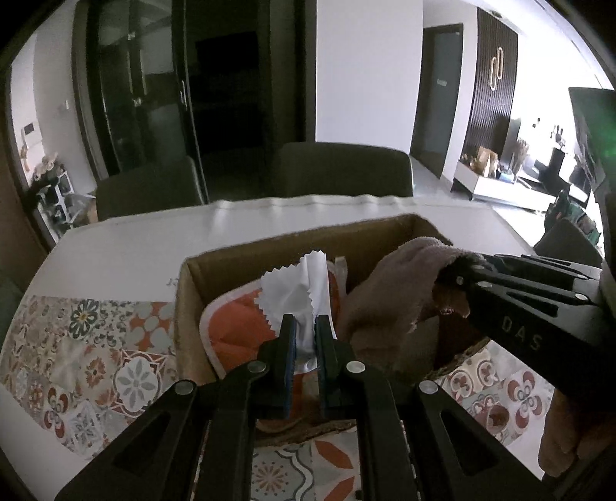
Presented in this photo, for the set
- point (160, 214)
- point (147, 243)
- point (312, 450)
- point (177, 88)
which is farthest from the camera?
point (177, 88)

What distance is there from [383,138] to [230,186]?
1.06 meters

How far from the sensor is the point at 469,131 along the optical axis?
1.79 meters

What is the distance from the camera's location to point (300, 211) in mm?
513

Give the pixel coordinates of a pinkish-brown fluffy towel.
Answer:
[389,289]

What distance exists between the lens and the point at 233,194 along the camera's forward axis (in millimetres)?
1586

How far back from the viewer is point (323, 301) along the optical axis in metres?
0.12

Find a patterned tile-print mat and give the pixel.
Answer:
(89, 347)

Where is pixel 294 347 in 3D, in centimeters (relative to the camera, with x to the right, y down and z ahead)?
(-0.5, 3.7, 9.9)

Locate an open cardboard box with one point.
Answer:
(269, 246)

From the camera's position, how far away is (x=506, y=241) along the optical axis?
0.45m

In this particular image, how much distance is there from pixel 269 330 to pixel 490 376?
31.3cm

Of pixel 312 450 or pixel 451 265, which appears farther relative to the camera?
pixel 312 450

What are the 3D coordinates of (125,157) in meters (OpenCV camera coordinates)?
(-1.290, -0.751, 1.214)

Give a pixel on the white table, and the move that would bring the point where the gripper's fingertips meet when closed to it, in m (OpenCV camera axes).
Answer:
(153,246), offset (-0.324, -0.068, 0.302)

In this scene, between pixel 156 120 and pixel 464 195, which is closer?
pixel 156 120

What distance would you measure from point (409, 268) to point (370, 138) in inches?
52.42

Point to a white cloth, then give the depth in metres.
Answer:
(296,285), 0.127 metres

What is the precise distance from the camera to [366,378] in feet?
0.24

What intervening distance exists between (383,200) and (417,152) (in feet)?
10.85

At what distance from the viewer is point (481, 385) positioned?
22.3 centimetres

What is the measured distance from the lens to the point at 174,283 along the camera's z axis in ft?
1.18
